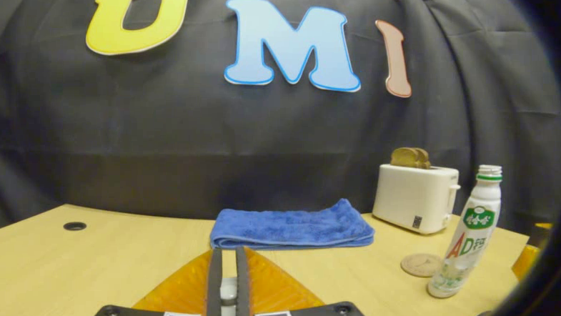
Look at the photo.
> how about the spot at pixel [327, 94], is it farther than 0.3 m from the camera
Yep
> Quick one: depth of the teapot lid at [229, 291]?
I'd estimate 0.080 m.
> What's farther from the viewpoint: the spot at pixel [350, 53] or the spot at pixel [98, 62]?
The more distant is the spot at pixel [350, 53].
